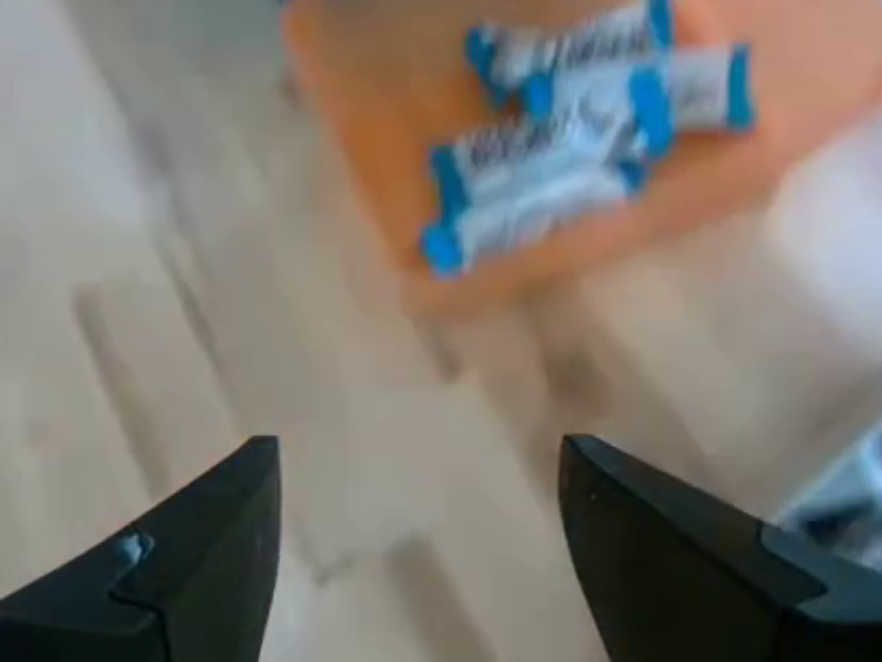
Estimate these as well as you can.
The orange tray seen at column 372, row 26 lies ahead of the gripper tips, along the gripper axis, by 8.0 inches.
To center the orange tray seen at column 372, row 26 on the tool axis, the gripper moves 0.4 inches left and 3.2 inches up.
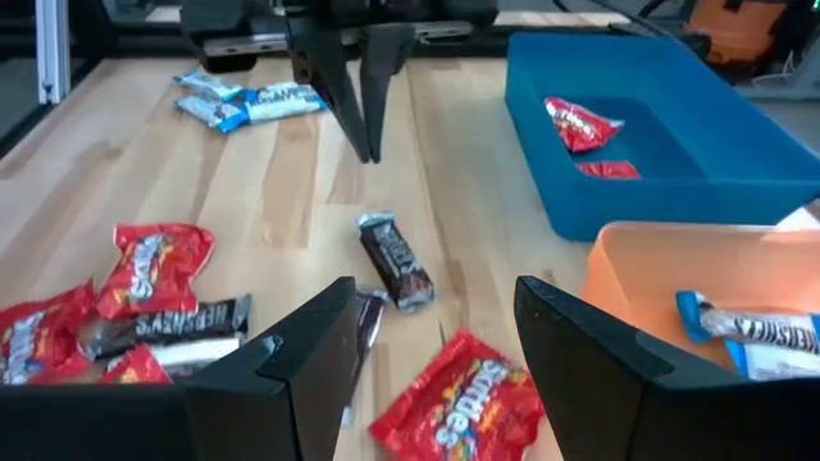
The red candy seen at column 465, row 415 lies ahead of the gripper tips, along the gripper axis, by 2.7 inches.
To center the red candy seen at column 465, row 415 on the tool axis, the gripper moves 0.7 inches right and 4.3 inches down.
